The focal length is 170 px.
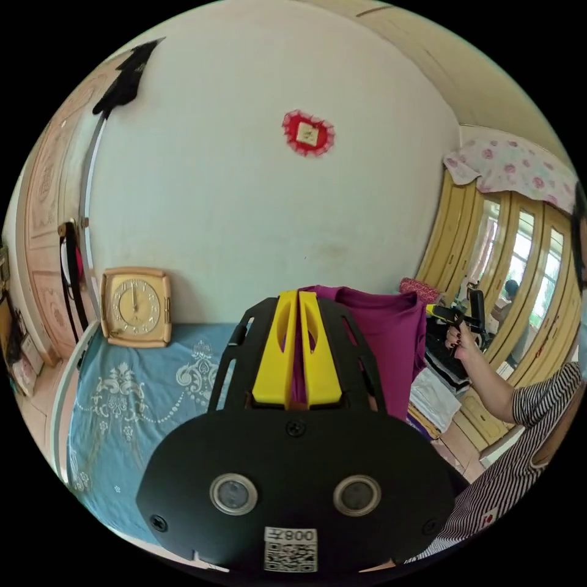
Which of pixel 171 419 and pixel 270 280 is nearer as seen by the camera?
pixel 171 419

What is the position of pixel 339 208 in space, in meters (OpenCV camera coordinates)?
(0.260, -0.561, 0.953)

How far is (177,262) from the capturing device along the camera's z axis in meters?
0.731

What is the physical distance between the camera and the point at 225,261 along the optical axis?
0.843m

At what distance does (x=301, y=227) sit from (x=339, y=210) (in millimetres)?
279

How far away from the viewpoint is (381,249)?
4.102 feet

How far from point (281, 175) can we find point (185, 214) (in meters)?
0.510

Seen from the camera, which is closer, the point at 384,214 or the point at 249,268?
the point at 249,268

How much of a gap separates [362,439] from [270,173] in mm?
967

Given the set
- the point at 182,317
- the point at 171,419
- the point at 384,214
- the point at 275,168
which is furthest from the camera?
the point at 384,214

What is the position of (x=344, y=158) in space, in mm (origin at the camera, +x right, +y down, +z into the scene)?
(288, -848, 808)

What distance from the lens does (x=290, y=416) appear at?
0.050 m

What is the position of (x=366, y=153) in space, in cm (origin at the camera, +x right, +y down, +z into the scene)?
(45.9, -96.1, 82.9)

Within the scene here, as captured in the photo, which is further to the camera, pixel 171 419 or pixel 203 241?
pixel 203 241

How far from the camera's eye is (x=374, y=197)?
1.009 metres

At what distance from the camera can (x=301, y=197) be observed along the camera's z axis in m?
0.839

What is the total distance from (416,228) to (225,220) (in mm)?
1642

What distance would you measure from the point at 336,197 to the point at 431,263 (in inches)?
53.21

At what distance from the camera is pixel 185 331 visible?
0.842m

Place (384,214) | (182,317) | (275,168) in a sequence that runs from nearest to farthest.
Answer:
1. (275,168)
2. (182,317)
3. (384,214)

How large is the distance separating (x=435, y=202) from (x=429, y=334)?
4.632ft

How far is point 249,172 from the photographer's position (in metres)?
0.679

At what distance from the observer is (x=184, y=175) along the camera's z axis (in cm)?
55.9
